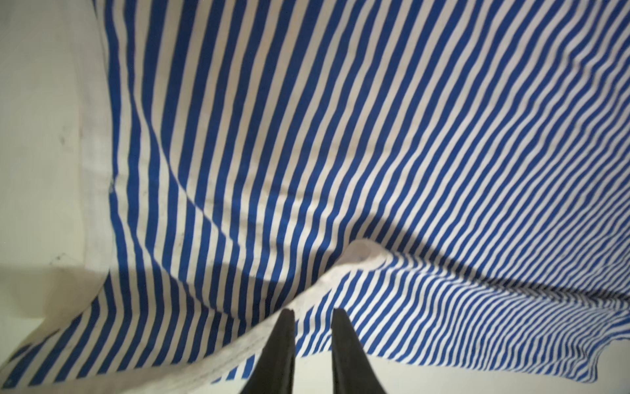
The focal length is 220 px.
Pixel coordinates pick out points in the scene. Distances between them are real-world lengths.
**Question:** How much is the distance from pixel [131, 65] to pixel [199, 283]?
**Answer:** 12.1 cm

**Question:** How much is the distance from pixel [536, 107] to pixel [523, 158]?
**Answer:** 3.0 cm

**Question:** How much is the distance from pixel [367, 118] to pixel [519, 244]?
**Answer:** 16.4 cm

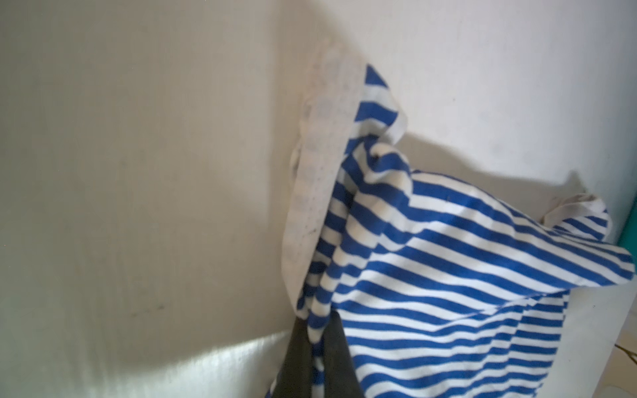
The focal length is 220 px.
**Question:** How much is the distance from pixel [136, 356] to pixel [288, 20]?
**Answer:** 10.8 cm

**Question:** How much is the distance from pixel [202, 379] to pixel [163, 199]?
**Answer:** 6.6 cm

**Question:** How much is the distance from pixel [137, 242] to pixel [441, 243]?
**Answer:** 11.3 cm

